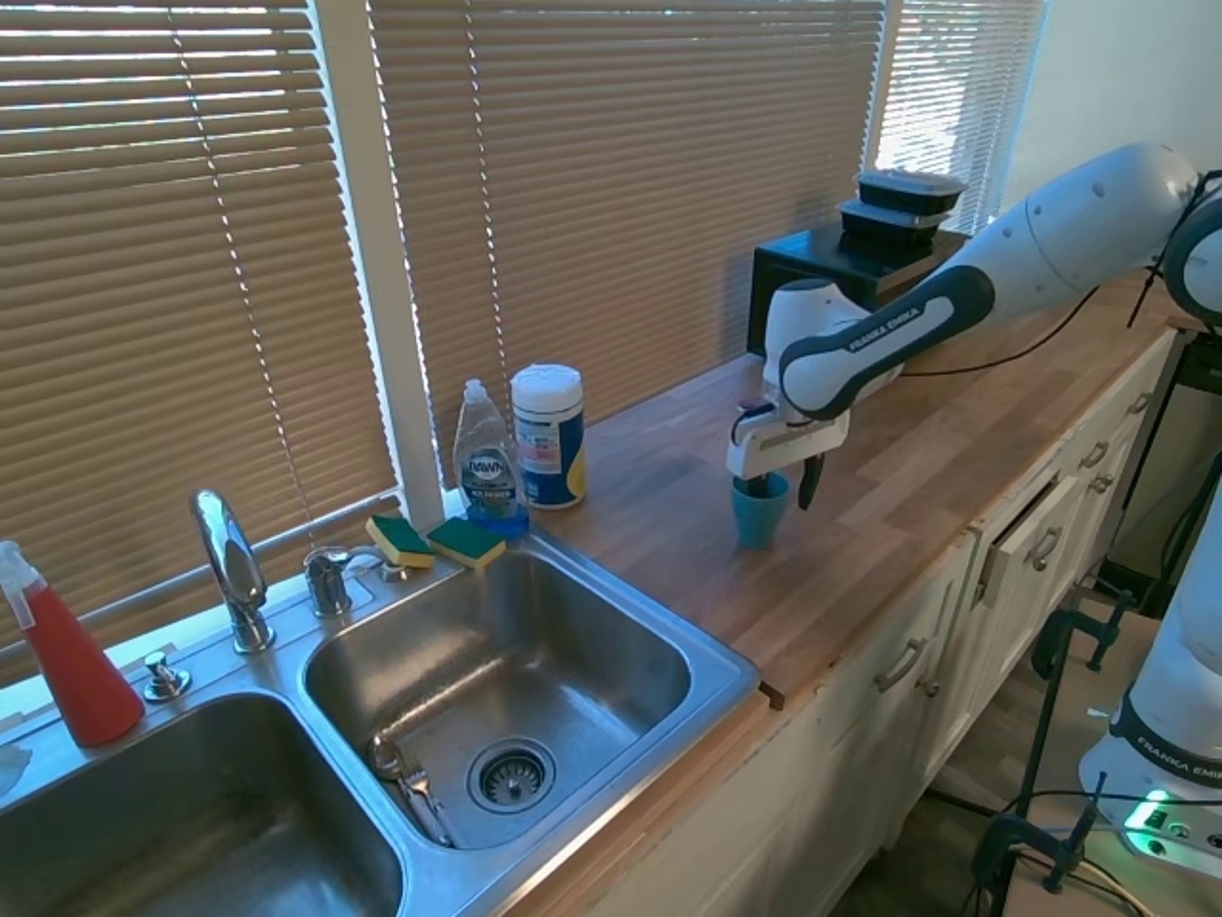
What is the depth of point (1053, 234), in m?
0.700
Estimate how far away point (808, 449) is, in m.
1.077
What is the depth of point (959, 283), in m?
0.744
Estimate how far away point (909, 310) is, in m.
0.778
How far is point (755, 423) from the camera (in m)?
1.017
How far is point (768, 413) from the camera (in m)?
1.027
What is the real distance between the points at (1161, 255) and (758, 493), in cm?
53.8
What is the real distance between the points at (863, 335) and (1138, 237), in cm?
24.8
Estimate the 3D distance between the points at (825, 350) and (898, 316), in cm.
8.7
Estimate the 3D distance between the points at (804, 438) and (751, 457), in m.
0.094
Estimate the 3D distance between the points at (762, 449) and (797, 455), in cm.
6.9
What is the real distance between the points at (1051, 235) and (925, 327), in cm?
13.3
